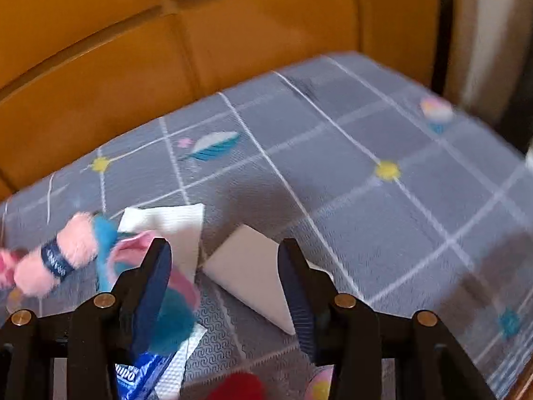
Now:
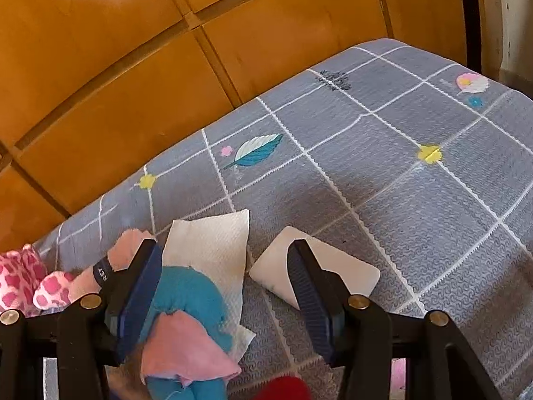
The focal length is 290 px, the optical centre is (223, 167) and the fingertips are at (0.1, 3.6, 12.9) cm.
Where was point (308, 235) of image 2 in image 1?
[264, 235]
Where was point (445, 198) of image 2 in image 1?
[400, 213]
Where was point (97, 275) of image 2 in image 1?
[45, 257]
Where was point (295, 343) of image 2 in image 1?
[248, 340]
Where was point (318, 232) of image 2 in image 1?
[272, 234]
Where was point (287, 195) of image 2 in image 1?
[243, 193]
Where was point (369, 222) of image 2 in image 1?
[323, 228]
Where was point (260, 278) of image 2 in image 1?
[214, 273]
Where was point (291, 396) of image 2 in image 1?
[247, 393]
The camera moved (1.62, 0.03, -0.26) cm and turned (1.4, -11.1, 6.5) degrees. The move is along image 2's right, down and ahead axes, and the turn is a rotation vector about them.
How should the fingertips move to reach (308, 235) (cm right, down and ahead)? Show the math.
In image 1: (264, 235)
Lens distortion: too large to triangulate
Depth by eye: about 23.6 cm
Right of the camera: about 7.2 cm
Down from the camera: about 5.8 cm
Offset = (right, down, depth) - fingertips = (7.2, 5.8, 23.6) - (0.1, 3.6, 12.9) = (7.1, 2.2, 10.7) cm
If I closed now, would that point be between the fingertips? no
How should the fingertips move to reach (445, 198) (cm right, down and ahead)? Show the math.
In image 1: (400, 213)
Lens distortion: too large to triangulate
Depth by eye: about 20.5 cm
Right of the camera: about 20.2 cm
Down from the camera: about 2.7 cm
Offset = (right, down, depth) - fingertips = (20.2, 2.7, 20.5) - (0.1, 3.6, 12.9) = (20.1, -0.9, 7.6) cm
If I closed now, would that point be between the fingertips? no
